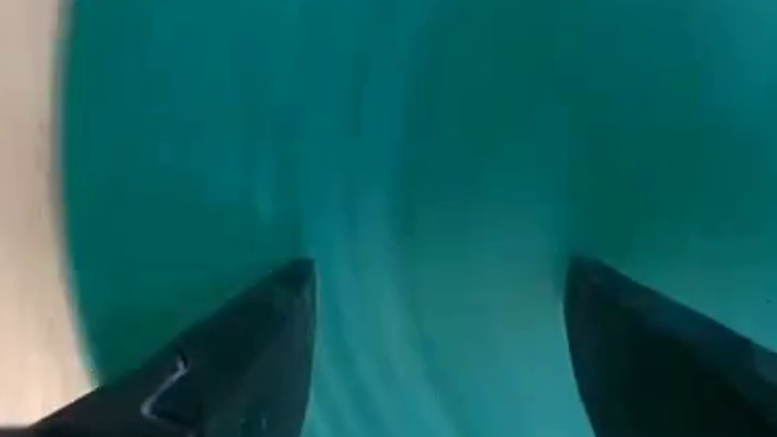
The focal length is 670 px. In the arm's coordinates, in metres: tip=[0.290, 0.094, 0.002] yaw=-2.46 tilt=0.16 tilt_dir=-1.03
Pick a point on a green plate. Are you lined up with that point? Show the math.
Green plate: pixel (425, 304)
Where the gripper would land: (461, 276)
Offset right in the image ≈ -0.007 m
Offset up in the image ≈ -0.005 m
Image right, in the arm's axes = (cos(yaw), sin(yaw)) = (cos(-2.46), sin(-2.46)) = (-0.777, -0.630)
Image up, in the arm's axes = (-sin(yaw), cos(yaw)) = (0.630, -0.777)
Move = offset right · image right + offset up · image up = -0.007 · (-0.777, -0.630) + (-0.005) · (0.630, -0.777) = (0.002, 0.008) m
New position = tip + move = (0.290, 0.094) + (0.002, 0.008) = (0.292, 0.102) m
Distance to move = √(0.002² + 0.008²) = 0.008 m
Lined up (within 0.02 m)? 0.008 < 0.02, so yes
